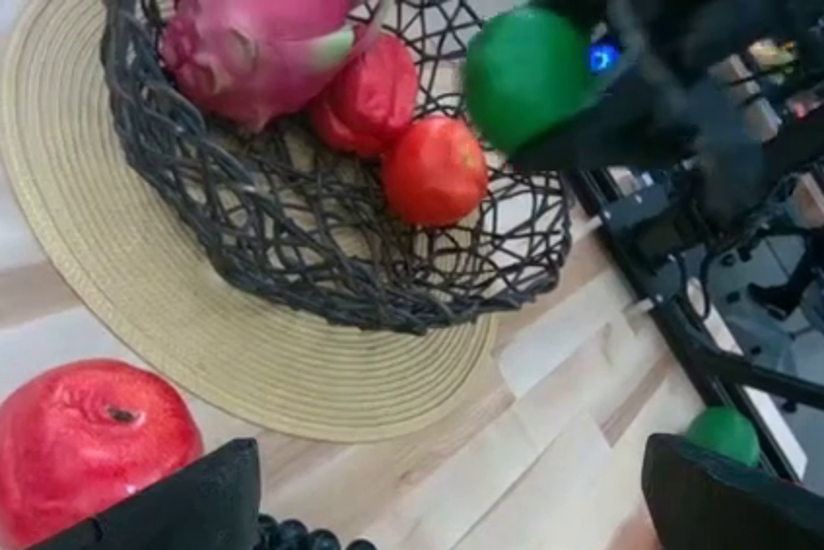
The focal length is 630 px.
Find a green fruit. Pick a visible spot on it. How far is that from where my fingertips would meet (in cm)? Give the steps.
Where the fingertips would meet: at (453, 467), depth ≈ 11.0 cm
Green fruit: at (529, 80), depth ≈ 29.3 cm
Ahead = object depth − fingertip depth = 29.3 − 11.0 = 18.3 cm
Right of the fingertips ≈ 5.3 cm
Down from the fingertips ≈ -14.8 cm
Total distance = √(ahead² + right² + down²) = √(18.3² + 5.3² + (-14.8)²) = 24.1 cm
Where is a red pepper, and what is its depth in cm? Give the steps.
Pixel: (364, 103)
Edge pixels: (328, 144), (412, 60)
Apparent size = √((412 − 328)² + (144 − 60)²) = 119 px
Real size ≈ 8.0 cm
Distance = focal length × real size ÷ apparent size = 630 × 8.0 ÷ 119 = 42.4 cm
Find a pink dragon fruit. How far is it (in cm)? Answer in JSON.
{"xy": [253, 51], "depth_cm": 34.1}
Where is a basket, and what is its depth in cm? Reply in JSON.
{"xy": [278, 222], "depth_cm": 26.6}
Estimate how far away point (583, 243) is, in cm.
68.3
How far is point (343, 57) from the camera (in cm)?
36.7
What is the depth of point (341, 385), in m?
0.39
